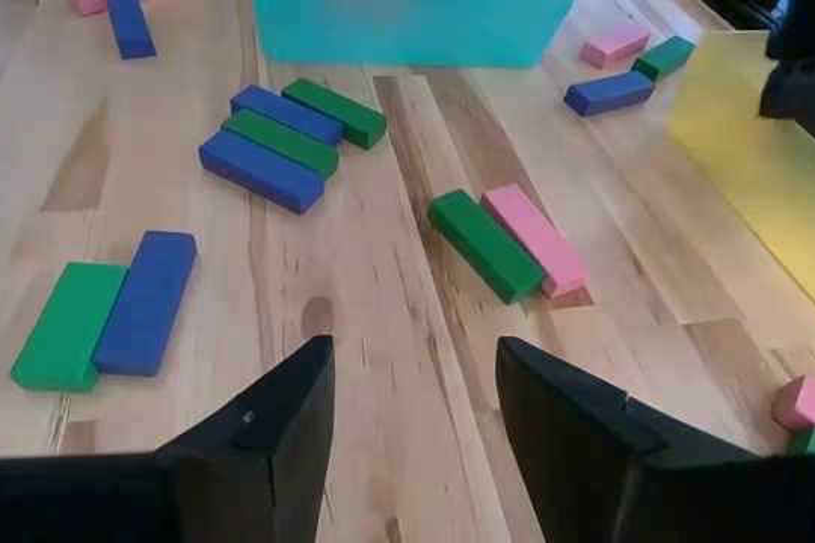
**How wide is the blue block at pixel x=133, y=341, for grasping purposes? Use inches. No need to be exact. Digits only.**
1

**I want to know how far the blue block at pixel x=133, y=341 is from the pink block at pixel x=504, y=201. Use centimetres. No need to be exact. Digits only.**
21

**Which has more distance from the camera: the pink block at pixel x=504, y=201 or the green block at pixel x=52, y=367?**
pink block

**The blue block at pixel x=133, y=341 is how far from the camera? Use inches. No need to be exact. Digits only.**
8

